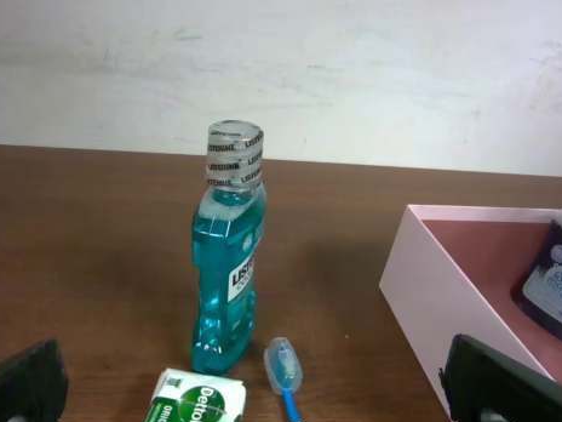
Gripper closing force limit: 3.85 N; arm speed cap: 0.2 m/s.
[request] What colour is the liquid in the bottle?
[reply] Teal blue
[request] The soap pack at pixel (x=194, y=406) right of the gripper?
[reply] No.
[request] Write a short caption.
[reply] Toiletries and an open box sit in front of a robot gripper.
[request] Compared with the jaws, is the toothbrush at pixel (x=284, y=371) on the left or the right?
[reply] Right.
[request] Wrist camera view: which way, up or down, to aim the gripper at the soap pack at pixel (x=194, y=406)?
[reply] Down.
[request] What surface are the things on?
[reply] They are on a brown wood-look tabletop.
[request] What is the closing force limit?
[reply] The gripper's closing force limit is 3.85 N.
